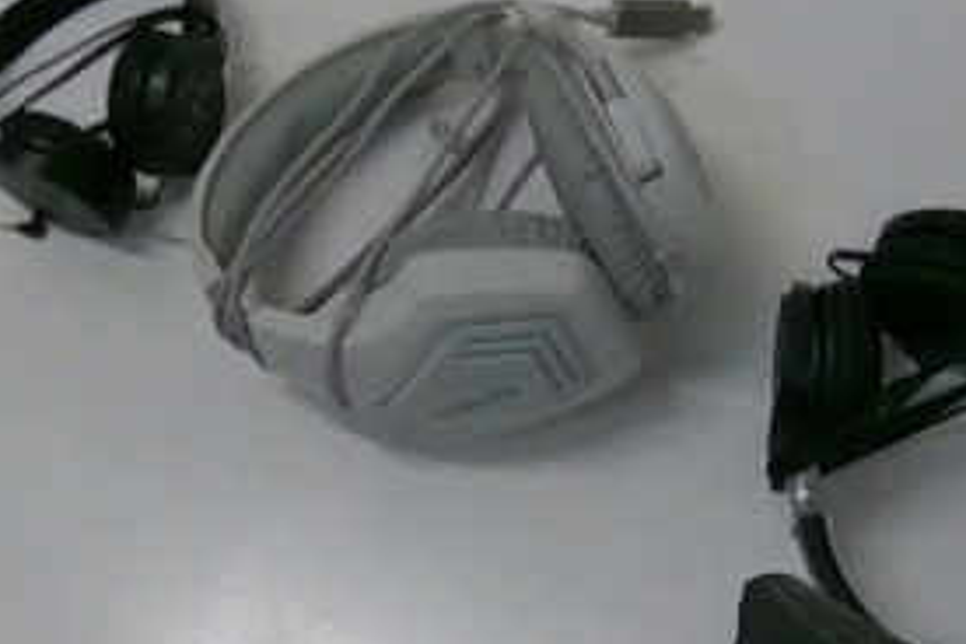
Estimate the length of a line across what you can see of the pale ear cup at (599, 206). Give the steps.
Physical size ≈ 11.0 cm
Edge pixels: (529, 65), (652, 313)
Size in the image = √((652 - 529)² + (313 - 65)²) = 277 px
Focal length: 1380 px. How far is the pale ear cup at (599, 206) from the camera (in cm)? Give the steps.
Depth = focal length × physical size / size in the image = 1380 × 11.0 / 277 = 54.8 cm
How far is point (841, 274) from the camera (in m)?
0.547
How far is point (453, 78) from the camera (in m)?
0.645
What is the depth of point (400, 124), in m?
0.650
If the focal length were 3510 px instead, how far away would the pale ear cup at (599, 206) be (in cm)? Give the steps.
Depth = focal length × physical size / size in the image = 3510 × 11.0 / 277 = 139.4 cm
